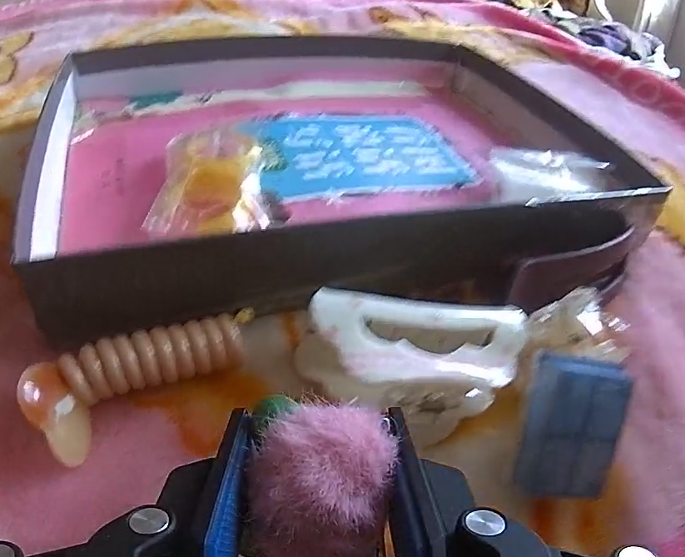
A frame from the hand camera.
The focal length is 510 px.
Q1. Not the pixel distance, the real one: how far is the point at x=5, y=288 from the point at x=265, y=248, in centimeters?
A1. 11.3 cm

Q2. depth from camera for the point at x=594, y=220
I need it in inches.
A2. 8.3 in

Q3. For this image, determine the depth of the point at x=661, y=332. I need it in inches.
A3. 8.2 in

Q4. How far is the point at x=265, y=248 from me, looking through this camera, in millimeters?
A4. 156 mm

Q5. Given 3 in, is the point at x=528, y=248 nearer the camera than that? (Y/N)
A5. N

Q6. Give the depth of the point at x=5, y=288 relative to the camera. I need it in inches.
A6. 6.8 in

